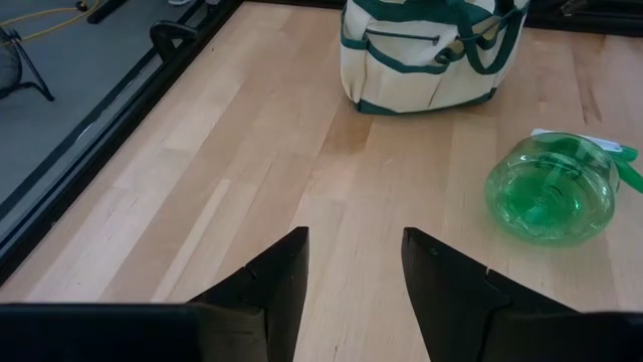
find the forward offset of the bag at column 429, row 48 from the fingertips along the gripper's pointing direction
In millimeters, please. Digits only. 237
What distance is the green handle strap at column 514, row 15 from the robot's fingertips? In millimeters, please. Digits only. 301
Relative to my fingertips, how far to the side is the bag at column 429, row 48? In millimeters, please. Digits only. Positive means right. 89
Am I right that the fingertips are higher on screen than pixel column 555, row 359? yes
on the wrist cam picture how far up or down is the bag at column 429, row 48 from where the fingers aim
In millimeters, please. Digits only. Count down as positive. -71
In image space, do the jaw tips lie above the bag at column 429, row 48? no
